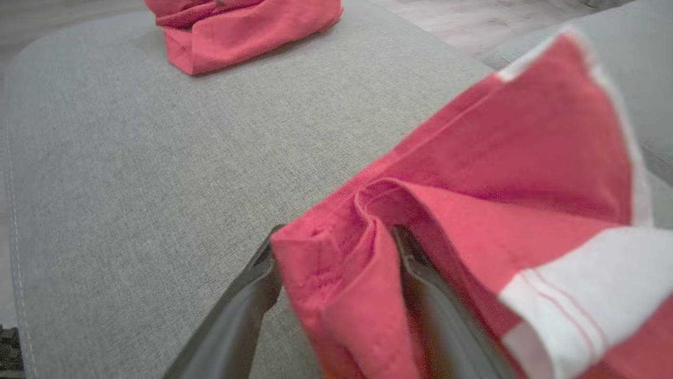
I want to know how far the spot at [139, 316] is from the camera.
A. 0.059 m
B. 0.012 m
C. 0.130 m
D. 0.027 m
C.
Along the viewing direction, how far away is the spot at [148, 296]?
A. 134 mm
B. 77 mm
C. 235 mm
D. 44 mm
A.
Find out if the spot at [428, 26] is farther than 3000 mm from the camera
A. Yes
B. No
B.
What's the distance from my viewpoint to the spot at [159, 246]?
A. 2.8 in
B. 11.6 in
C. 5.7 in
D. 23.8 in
C.
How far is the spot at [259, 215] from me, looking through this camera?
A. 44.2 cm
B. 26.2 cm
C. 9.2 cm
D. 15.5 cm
D.
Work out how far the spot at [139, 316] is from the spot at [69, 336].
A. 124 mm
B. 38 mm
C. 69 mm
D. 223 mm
B.
